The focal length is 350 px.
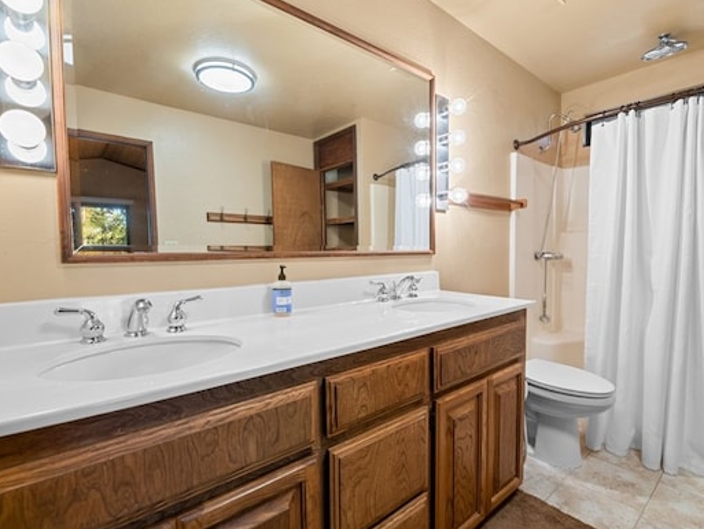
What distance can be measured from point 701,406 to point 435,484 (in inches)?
59.3

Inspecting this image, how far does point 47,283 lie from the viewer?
93 cm

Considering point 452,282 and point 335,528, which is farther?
point 452,282

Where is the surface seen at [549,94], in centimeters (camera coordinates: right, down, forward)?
(151, -129, 259)

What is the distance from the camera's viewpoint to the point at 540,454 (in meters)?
1.77

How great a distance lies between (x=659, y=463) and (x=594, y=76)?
2.46 m

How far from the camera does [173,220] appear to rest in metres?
1.11

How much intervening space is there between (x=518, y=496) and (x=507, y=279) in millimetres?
1235

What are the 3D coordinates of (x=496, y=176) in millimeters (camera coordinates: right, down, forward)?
(913, -553, 2156)

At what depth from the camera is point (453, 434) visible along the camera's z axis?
113cm

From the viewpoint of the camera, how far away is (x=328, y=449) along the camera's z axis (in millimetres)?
843

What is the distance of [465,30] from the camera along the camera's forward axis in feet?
6.31

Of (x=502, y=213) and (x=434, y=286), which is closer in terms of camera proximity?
(x=434, y=286)

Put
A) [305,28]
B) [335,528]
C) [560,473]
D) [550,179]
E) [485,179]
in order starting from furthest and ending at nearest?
[550,179]
[485,179]
[560,473]
[305,28]
[335,528]

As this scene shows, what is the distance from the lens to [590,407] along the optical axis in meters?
1.52

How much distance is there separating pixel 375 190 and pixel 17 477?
1.42 m

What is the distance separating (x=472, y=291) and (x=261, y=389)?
5.21 feet

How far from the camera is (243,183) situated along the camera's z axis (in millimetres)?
1249

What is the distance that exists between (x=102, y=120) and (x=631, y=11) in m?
2.48

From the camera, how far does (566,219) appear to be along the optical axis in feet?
8.87

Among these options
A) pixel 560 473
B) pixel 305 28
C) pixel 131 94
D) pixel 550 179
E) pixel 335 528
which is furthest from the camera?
pixel 550 179

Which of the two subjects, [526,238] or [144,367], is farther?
[526,238]

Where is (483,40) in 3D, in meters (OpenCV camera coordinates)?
(0.78, -1.32, 2.03)
